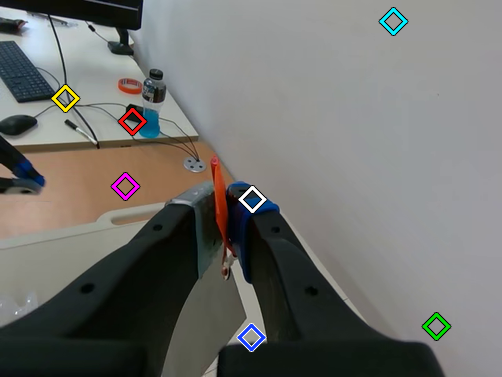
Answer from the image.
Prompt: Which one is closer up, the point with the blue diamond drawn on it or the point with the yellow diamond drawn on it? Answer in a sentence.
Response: Of the point with the blue diamond drawn on it and the point with the yellow diamond drawn on it, the one in front from the camera's view is the point with the blue diamond drawn on it.

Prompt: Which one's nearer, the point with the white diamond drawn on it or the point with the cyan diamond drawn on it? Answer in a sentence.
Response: Comparing the point with the white diamond drawn on it with the point with the cyan diamond drawn on it, the nearer to the camera is the point with the white diamond drawn on it.

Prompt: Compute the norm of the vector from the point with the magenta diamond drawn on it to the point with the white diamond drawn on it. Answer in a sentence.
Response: distance from the point with the magenta diamond drawn on it to the point with the white diamond drawn on it is roughly 81 cm

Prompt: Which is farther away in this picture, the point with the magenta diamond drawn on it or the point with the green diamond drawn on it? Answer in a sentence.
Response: From the camera's viewpoint, the farther of the point with the magenta diamond drawn on it and the point with the green diamond drawn on it is the point with the magenta diamond drawn on it.

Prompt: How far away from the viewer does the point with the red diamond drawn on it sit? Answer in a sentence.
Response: Seen from the camera, the point with the red diamond drawn on it lies at a depth of 103 cm.

